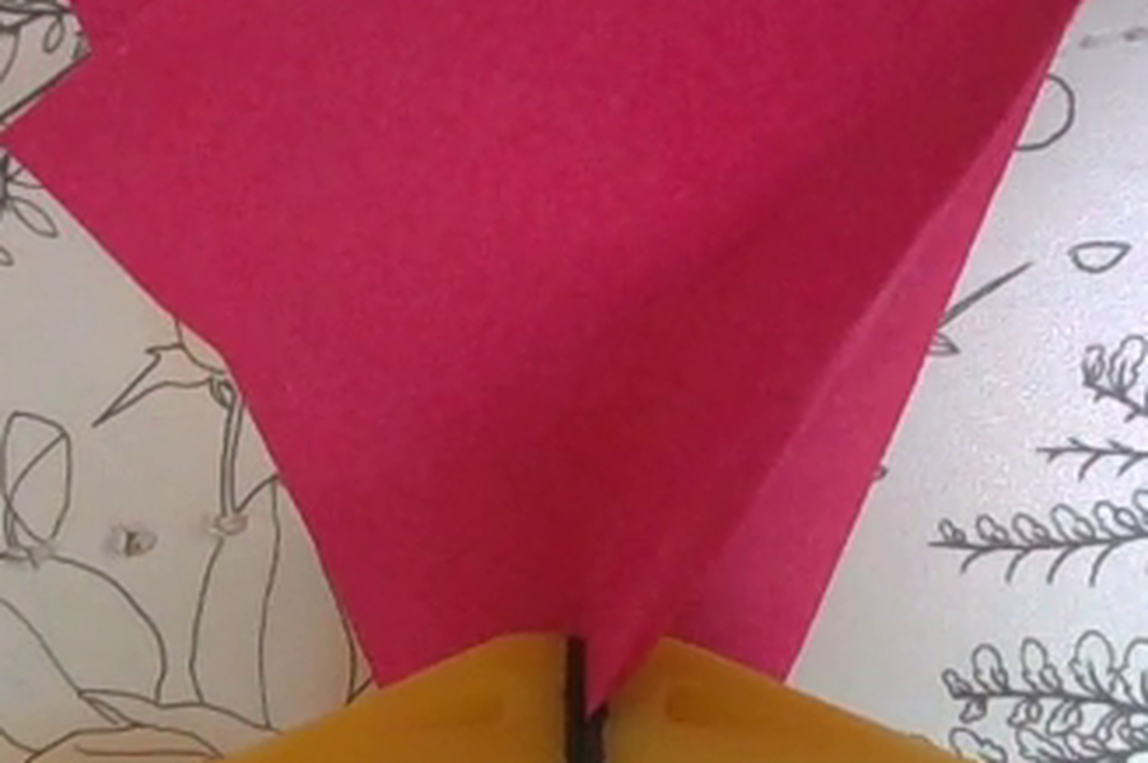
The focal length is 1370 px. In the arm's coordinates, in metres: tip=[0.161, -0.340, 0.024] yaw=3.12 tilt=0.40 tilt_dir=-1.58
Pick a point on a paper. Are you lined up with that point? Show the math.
Paper: pixel (579, 22)
Spot straight below the gripper: (583, 657)
Offset right in the picture ≈ 0.001 m
Offset up in the picture ≈ 0.047 m
Picture right, in the arm's axes = (cos(yaw), sin(yaw)) = (cos(3.12), sin(3.12)) = (-1.000, 0.022)
Picture up, in the arm's axes = (-sin(yaw), cos(yaw)) = (-0.022, -1.000)
Move = offset right * picture right + offset up * picture up = 0.001 * (-1.000, 0.022) + 0.047 * (-0.022, -1.000) = (-0.002, -0.047) m
New position = tip + move = (0.161, -0.340) + (-0.002, -0.047) = (0.159, -0.387) m
Distance to move = sqrt((-0.002)^2 + (-0.047)^2) = 0.047 m
Lined up (within 0.02 m)? 0.047 >= 0.02, so no
